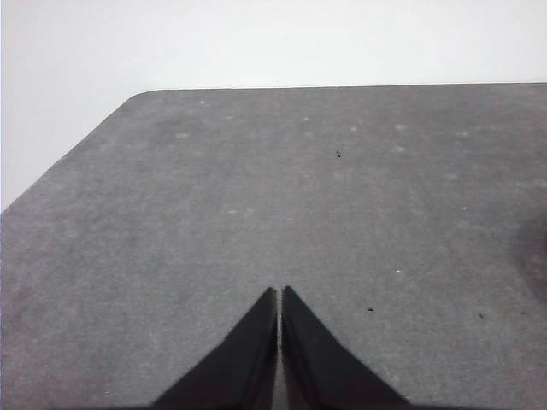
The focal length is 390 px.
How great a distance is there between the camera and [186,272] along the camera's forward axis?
0.993 ft

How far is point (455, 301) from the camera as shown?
27.1cm

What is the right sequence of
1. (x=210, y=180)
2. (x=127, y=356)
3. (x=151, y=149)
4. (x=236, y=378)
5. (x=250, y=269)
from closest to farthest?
(x=236, y=378) → (x=127, y=356) → (x=250, y=269) → (x=210, y=180) → (x=151, y=149)

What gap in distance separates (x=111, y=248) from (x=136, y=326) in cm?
9.4

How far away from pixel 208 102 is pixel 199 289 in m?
0.433

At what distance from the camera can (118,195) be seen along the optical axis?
15.85 inches

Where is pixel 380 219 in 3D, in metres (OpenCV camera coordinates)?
(0.092, 0.012, 0.356)

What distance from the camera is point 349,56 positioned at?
666 millimetres

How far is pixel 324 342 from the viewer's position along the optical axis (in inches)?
3.40

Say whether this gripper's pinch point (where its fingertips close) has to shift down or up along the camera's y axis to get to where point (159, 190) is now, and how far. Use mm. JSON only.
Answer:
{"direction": "up", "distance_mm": 46}

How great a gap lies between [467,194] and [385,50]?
370 millimetres

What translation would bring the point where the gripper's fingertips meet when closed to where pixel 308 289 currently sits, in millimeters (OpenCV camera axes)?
(20, 32, 160)

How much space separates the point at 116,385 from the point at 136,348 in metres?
0.025

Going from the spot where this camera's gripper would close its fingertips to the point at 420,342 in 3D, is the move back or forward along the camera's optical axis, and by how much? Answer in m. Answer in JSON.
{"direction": "forward", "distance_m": 0.122}

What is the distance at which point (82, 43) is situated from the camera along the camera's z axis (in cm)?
66.4

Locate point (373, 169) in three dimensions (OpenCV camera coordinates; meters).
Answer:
(0.105, -0.040, 0.435)

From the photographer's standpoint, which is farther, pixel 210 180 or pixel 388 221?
pixel 210 180

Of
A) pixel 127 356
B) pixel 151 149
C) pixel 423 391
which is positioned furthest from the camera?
pixel 151 149

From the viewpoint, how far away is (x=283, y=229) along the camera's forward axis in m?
0.346

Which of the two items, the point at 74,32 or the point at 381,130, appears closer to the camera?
the point at 381,130

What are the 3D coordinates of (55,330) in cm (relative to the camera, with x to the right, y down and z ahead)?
(-14.9, 8.3, 26.0)

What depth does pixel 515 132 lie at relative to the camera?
1.662 ft

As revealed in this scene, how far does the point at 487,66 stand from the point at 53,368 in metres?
0.742

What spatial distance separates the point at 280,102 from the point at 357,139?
18.5 centimetres

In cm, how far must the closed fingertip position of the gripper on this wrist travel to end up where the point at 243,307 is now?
15.6

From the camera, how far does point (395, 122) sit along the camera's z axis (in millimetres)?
549

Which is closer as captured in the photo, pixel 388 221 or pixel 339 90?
pixel 388 221
